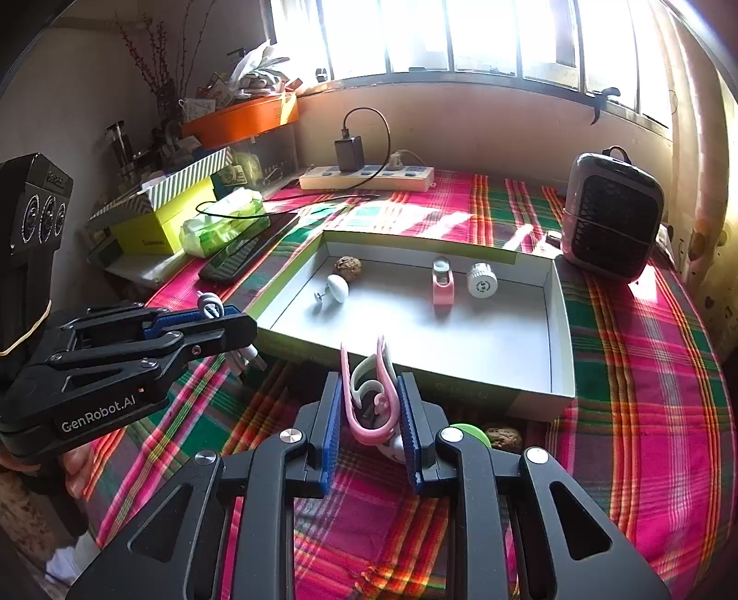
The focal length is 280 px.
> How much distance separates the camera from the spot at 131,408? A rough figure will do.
7 centimeters.
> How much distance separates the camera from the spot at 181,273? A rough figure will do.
36 centimeters.
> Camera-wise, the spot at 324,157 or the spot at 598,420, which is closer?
The spot at 598,420.
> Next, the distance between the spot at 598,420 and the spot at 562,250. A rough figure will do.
20 centimeters.
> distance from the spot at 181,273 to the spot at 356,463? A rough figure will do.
37 centimeters.
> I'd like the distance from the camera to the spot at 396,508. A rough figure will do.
13 centimeters.
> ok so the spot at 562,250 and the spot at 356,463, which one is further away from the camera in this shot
The spot at 562,250.
